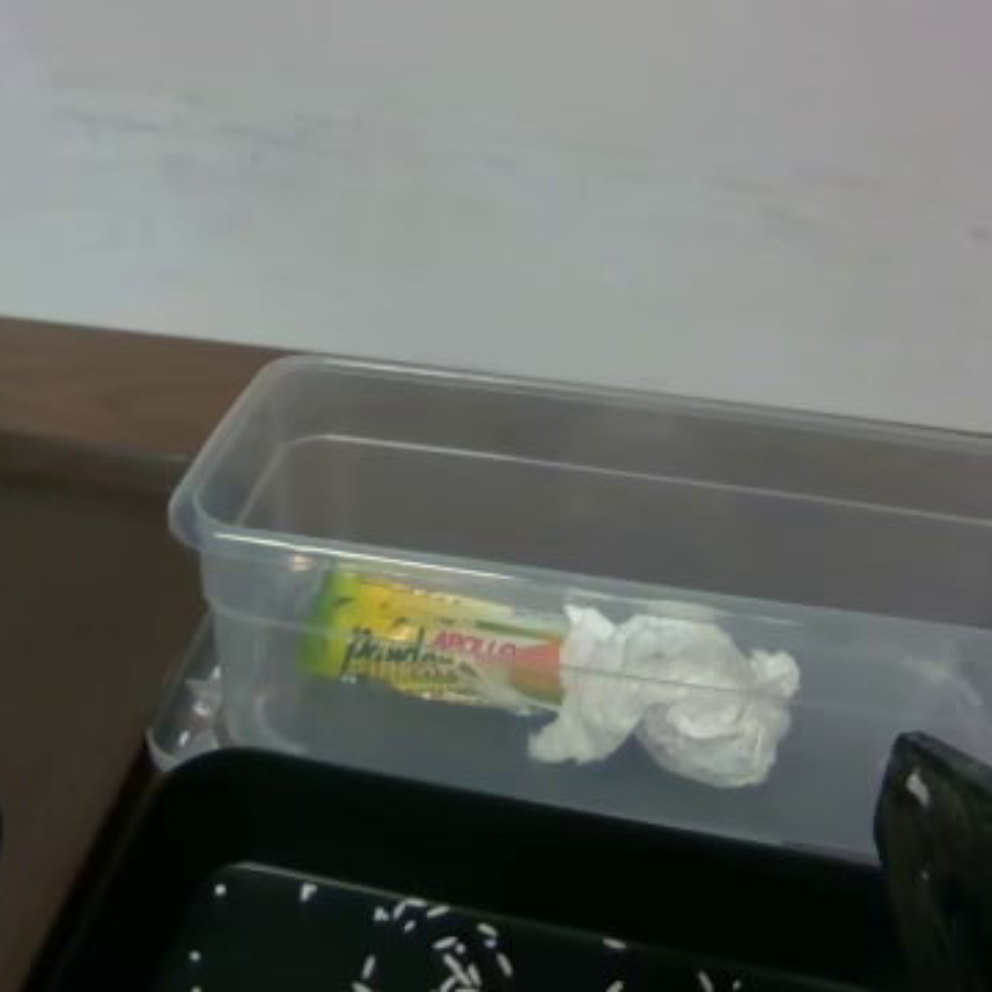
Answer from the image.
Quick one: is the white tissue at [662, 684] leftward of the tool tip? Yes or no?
no

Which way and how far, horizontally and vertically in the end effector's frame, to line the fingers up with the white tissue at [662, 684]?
right by 2.8 in, then down by 3.5 in

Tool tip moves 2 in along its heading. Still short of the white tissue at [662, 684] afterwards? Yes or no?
yes

